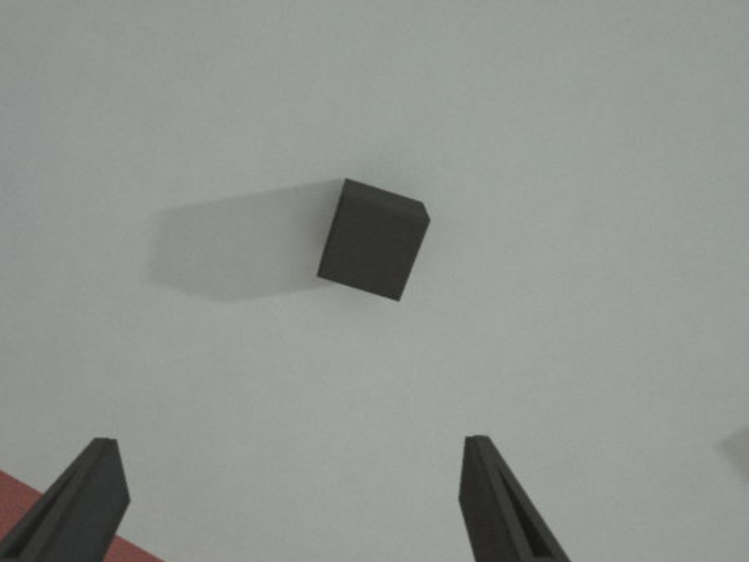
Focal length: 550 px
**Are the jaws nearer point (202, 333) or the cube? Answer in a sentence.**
The cube is nearest.

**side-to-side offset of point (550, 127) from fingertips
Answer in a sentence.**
I'd say 101 millimeters to the right.

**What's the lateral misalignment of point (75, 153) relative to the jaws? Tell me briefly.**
114 millimeters to the left, more or less.

